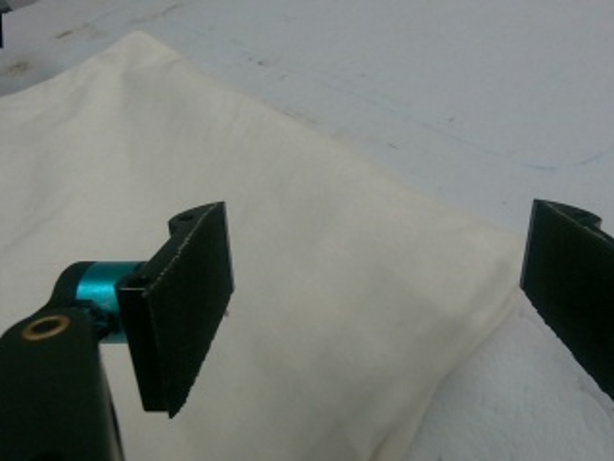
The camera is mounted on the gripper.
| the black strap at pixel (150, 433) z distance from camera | Black strap not visible. |
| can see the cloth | True. |
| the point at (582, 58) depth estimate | 0.246 meters. |
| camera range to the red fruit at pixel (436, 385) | No red fruit in view. |
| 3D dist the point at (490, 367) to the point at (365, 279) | 0.055 meters. |
